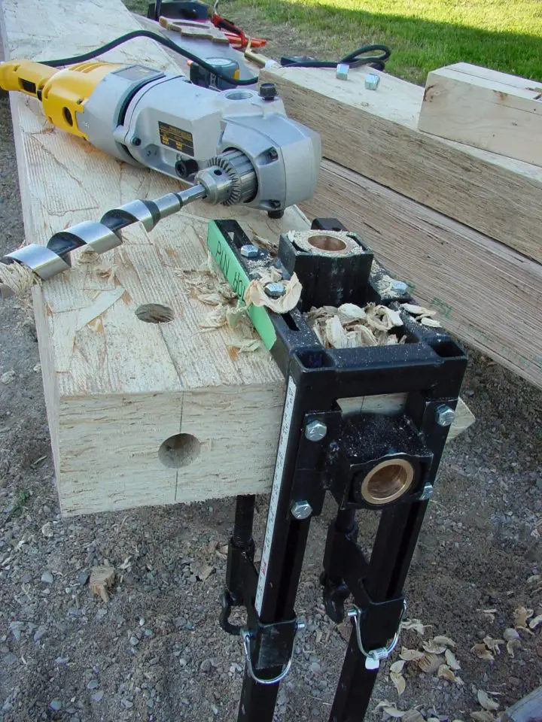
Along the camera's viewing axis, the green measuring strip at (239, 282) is 101.6 centimeters out.
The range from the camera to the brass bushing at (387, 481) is 93.2 centimeters.
